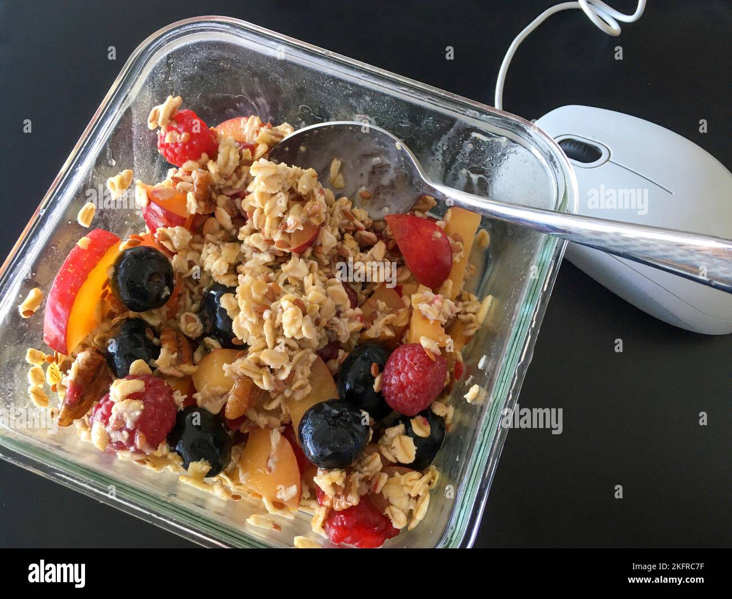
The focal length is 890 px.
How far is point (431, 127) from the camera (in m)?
0.284
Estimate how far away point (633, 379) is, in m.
0.316
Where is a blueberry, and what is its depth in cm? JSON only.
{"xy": [364, 379], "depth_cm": 25.3}
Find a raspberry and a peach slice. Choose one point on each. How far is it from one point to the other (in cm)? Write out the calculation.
Raspberry: pixel (137, 419), depth: about 24.2 cm
Peach slice: pixel (78, 292), depth: about 26.3 cm
Difference across the image: about 4.2 cm
Depth difference = 26.3 - 24.2 = 2.1 cm
Distance = sqrt(difference across the image^2 + depth difference^2) = sqrt(4.2^2 + 2.1^2) = 4.7 cm
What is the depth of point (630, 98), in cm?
34.6
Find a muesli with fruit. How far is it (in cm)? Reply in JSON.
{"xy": [266, 334], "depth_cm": 25.3}
